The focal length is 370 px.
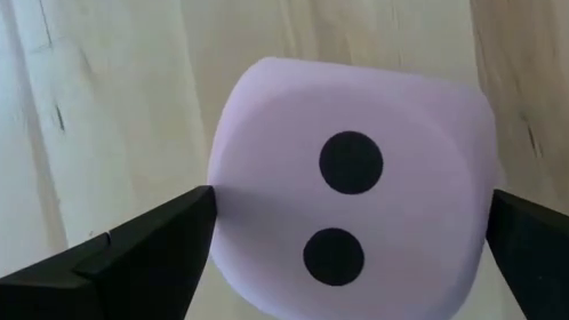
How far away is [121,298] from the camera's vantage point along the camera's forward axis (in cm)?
6.8

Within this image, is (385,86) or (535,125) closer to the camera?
(385,86)

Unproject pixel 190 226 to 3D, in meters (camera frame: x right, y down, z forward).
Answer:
(-0.023, 0.016, 0.093)

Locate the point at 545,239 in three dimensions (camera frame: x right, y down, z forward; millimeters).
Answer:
(58, 18, 77)

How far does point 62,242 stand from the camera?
8.85 inches

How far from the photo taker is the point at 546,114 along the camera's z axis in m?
0.16

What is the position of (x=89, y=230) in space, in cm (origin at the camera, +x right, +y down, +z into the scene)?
(-11.0, 4.0, 22.0)

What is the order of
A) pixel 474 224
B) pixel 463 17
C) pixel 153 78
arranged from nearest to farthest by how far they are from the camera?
pixel 474 224 < pixel 463 17 < pixel 153 78

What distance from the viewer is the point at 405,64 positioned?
17.4 centimetres

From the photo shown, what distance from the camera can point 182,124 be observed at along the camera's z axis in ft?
0.66

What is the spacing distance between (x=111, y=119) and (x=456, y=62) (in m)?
0.18

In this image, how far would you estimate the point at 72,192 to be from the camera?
8.61 inches

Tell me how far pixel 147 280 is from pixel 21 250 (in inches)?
7.94

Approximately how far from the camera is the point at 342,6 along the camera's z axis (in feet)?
0.58

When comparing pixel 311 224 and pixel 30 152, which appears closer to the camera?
pixel 311 224

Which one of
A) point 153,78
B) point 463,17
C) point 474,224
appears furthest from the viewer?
point 153,78

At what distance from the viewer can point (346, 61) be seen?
0.18 meters

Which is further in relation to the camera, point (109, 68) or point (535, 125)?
point (109, 68)

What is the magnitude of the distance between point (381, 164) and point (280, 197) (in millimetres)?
32

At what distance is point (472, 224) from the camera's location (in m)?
0.10

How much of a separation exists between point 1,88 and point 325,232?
0.21 m

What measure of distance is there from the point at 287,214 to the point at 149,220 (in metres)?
0.04

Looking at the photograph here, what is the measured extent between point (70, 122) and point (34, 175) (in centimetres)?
3.9
